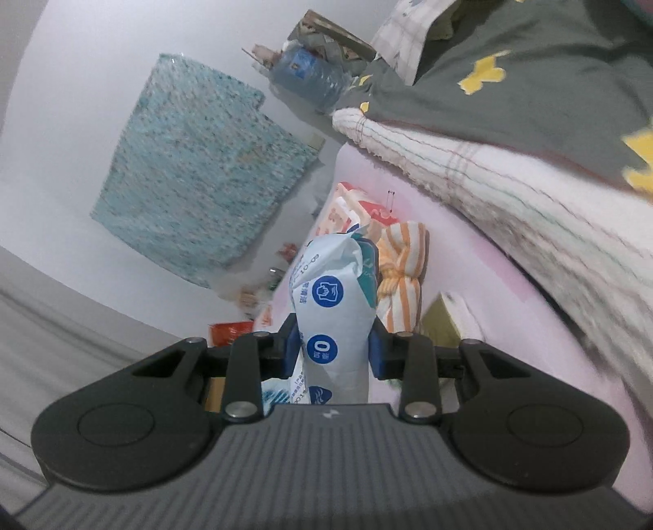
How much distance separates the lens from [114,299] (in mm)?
1520

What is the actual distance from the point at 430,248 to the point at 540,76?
225 millimetres

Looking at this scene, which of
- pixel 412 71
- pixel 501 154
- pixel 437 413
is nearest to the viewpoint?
pixel 437 413

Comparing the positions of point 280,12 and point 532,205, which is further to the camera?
point 280,12

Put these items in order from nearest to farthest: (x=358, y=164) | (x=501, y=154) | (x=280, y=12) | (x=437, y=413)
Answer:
(x=437, y=413) < (x=501, y=154) < (x=358, y=164) < (x=280, y=12)

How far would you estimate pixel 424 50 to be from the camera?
39.6 centimetres

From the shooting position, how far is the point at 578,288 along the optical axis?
142mm

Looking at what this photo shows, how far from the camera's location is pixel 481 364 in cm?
7.0

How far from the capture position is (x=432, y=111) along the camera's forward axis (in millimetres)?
339

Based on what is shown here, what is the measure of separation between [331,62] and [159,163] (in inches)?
47.07

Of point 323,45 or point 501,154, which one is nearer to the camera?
point 501,154

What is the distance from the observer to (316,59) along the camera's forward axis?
1354 millimetres

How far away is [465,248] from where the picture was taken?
0.845 feet

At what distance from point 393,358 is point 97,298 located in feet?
6.63

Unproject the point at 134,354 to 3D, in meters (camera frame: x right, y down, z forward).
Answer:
(-1.226, 0.650, 1.522)

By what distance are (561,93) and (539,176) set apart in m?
0.11

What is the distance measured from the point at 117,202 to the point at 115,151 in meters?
0.36

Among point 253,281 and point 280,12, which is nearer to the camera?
point 280,12

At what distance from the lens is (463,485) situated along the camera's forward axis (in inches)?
1.39

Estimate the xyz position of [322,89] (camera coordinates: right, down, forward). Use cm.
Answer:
(-4.6, -83.9, 141.8)

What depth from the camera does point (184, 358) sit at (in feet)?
0.24

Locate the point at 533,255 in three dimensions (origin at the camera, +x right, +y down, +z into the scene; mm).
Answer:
(144, 3, 181)

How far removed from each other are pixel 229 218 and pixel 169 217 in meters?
0.42
